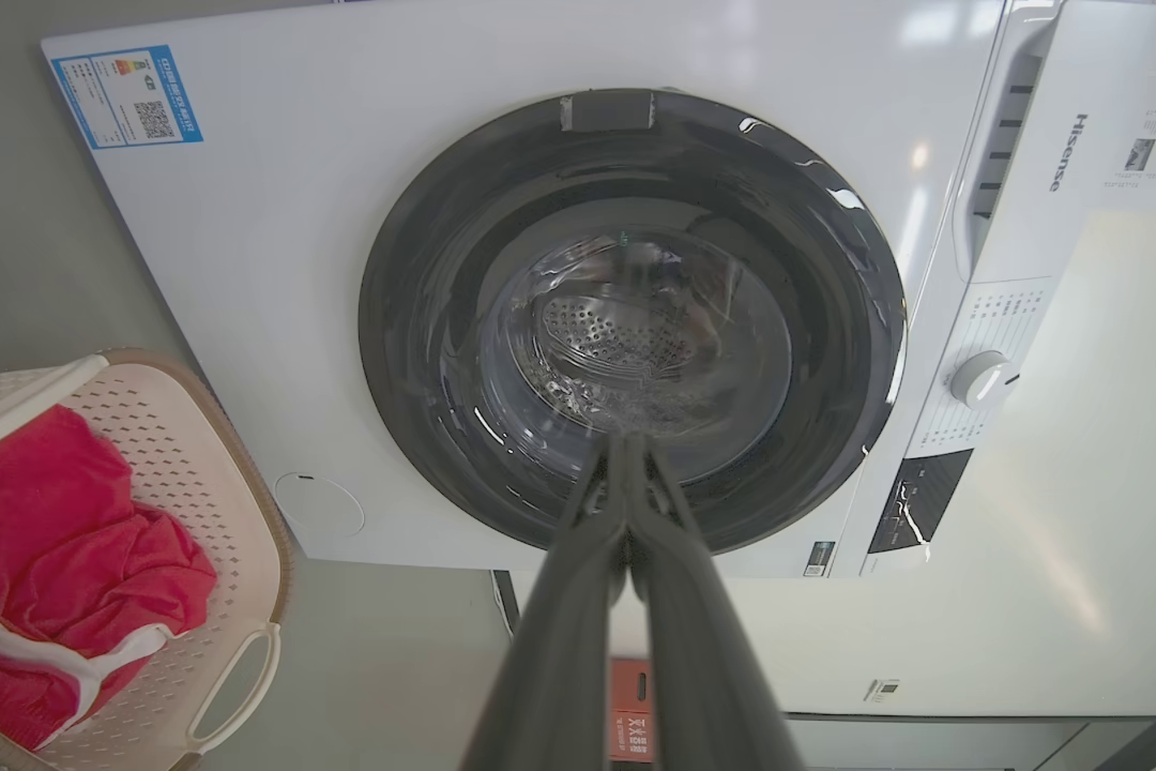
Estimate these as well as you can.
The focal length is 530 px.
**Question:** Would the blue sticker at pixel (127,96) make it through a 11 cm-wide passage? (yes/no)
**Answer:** yes

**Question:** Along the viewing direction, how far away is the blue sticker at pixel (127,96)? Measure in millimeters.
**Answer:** 455 mm

